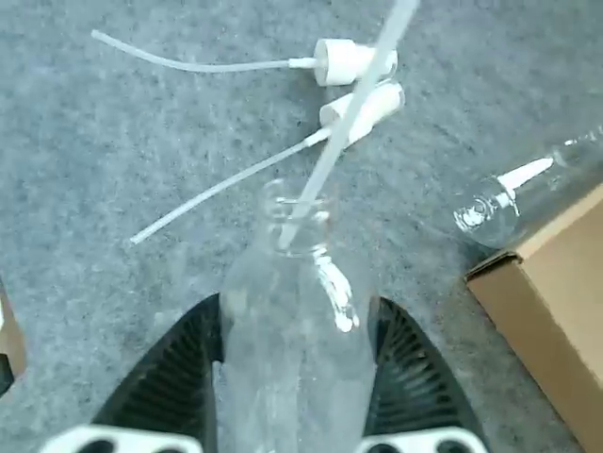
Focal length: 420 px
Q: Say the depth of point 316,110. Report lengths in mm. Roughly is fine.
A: ~222 mm
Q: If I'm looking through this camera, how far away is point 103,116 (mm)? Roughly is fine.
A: ~202 mm
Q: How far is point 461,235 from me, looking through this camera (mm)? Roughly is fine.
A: ~210 mm
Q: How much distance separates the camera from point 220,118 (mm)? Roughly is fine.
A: ~212 mm
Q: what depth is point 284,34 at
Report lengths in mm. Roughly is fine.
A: ~237 mm
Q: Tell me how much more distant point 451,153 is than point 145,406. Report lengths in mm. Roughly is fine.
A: ~146 mm
